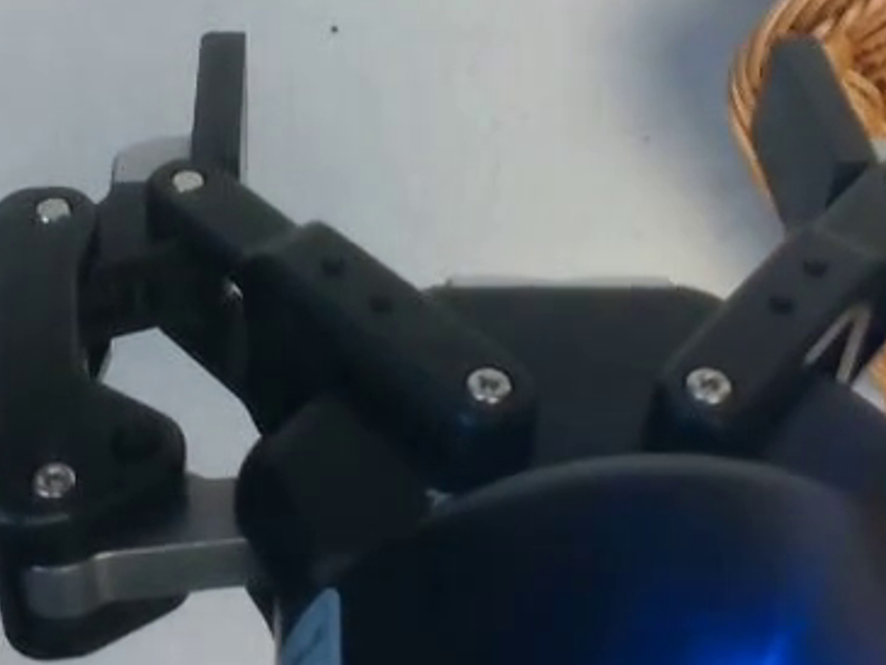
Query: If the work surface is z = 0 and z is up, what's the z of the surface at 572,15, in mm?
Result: About 0 mm
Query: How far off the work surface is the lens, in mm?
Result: About 391 mm
